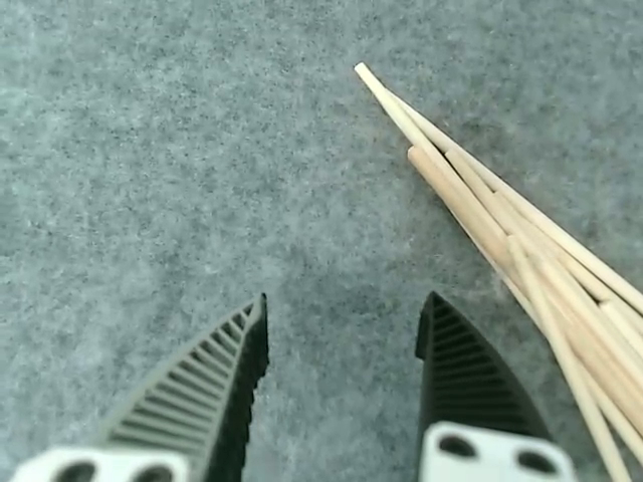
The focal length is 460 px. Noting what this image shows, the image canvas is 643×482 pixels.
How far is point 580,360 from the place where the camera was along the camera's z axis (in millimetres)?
143

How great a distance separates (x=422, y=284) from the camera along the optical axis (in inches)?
6.62

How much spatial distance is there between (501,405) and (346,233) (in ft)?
0.31

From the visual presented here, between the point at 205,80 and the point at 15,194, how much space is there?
8.2 cm

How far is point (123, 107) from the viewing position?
0.18m

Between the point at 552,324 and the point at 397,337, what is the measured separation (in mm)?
50

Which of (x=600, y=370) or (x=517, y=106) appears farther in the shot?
(x=517, y=106)

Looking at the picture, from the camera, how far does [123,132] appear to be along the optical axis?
17.5 cm

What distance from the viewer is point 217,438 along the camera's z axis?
8.0 centimetres

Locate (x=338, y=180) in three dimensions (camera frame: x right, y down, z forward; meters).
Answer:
(0.010, -0.022, 0.176)

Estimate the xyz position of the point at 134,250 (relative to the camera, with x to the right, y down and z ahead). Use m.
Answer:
(-0.065, 0.005, 0.166)

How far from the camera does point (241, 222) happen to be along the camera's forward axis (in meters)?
0.17

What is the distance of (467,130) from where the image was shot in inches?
7.37

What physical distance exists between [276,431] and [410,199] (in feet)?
0.32

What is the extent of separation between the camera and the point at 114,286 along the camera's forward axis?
6.43 inches

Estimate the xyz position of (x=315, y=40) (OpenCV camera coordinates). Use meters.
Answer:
(0.002, -0.081, 0.188)

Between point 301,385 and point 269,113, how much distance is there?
0.341ft

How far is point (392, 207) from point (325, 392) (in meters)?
0.07

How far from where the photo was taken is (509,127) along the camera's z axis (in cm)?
18.9
